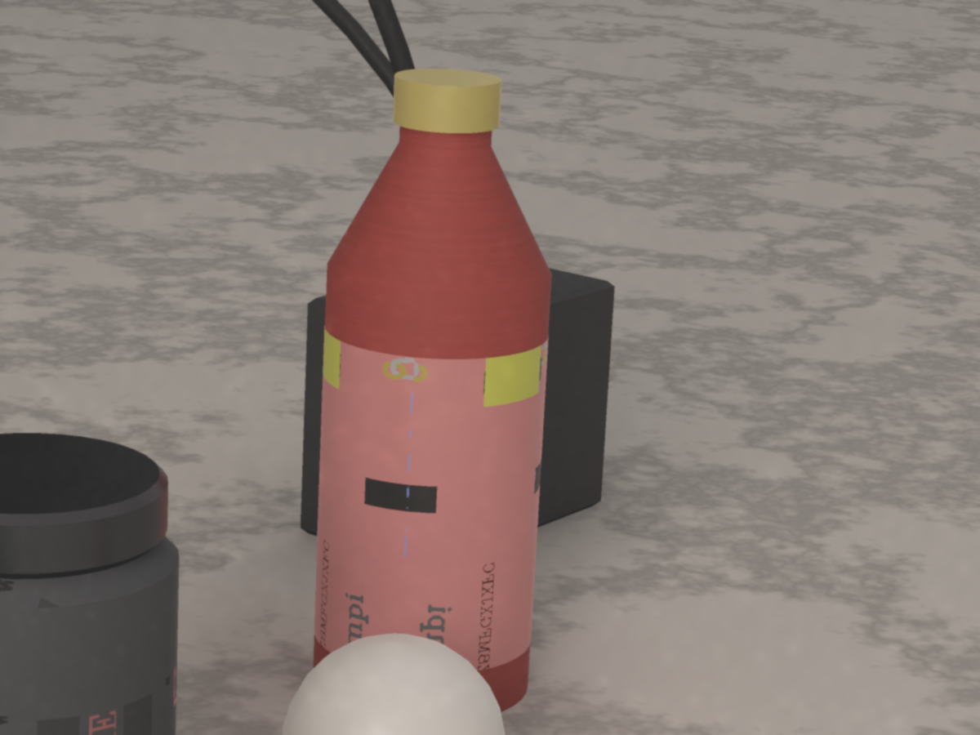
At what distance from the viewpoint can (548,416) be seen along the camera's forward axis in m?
0.926

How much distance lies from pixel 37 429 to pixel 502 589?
314mm

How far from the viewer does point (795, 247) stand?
1.399 metres

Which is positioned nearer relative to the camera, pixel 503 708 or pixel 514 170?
pixel 503 708

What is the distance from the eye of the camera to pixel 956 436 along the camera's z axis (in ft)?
3.522

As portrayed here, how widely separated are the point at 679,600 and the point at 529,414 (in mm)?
142

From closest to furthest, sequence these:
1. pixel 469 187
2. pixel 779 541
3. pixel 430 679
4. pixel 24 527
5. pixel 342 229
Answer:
pixel 24 527, pixel 430 679, pixel 469 187, pixel 779 541, pixel 342 229

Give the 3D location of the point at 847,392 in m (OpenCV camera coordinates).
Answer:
(0.151, 0.011, 1.129)

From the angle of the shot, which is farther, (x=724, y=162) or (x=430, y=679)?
(x=724, y=162)

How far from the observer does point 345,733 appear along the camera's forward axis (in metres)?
0.652

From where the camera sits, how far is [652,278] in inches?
51.73

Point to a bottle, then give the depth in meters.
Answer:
(434, 395), 0.739 meters

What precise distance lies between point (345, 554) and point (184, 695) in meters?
0.065

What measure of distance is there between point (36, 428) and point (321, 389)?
0.553 ft

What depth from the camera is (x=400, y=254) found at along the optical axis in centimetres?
73.6

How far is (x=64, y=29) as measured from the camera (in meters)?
1.997

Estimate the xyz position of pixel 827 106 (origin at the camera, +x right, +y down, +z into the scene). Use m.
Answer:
(0.231, -0.179, 1.834)

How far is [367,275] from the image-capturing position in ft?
2.424
